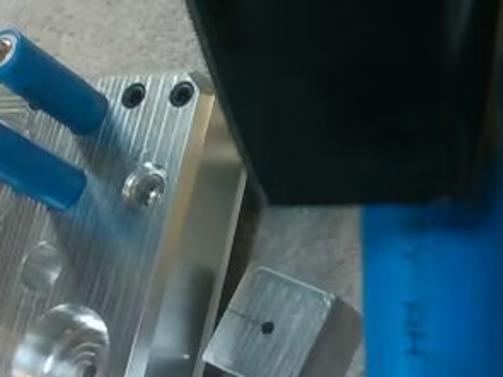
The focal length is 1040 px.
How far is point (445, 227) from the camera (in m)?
0.09
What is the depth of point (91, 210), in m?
0.38
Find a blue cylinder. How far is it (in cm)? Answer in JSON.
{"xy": [12, 57], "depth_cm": 35.2}
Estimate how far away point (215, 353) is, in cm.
36.6
